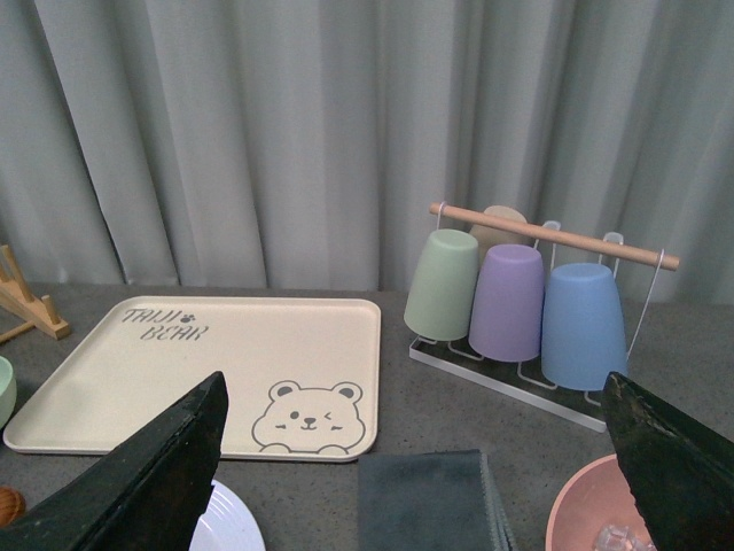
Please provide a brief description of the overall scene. The photo shows a dark grey surface in front of a pale grey curtain, with several household items arranged upon it. A cream tray decorated with a bear lies on the left, while a rack holding upside-down cups stands on the right. A folded dark cloth, a white plate and a pink dish are partly visible nearer the camera, between and behind the black gripper fingers.
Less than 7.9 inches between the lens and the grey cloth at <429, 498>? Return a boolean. False
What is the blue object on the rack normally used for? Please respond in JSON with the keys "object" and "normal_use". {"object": "blue cup", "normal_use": "holding beverages for drinking"}
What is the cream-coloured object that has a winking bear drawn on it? A rectangular tray
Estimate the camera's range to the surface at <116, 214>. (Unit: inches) 25.4
